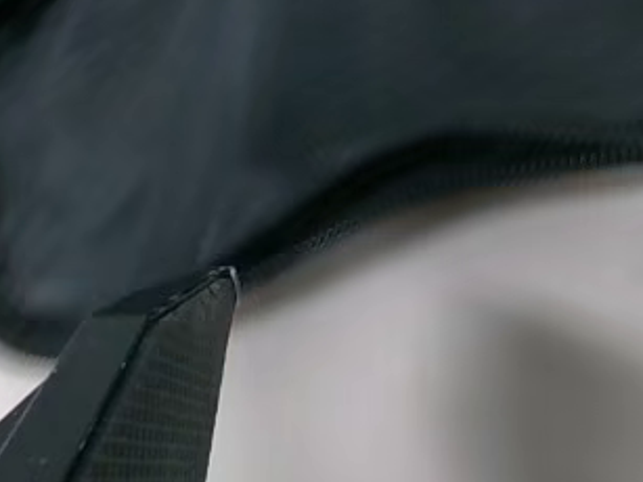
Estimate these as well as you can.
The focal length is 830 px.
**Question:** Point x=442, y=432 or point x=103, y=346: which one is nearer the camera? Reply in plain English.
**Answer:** Should be point x=103, y=346.

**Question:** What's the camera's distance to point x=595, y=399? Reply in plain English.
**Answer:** Around 12.8 cm.

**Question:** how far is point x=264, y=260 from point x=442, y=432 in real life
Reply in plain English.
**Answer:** It comes to 4.5 cm.

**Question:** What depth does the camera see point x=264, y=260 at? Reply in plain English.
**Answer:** Around 15.4 cm.

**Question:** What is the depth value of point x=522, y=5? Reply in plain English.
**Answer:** Approximately 15.9 cm.

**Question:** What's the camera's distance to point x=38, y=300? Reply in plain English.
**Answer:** Approximately 17.2 cm.

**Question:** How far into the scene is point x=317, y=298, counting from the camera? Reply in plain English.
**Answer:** Maybe 15.2 cm.

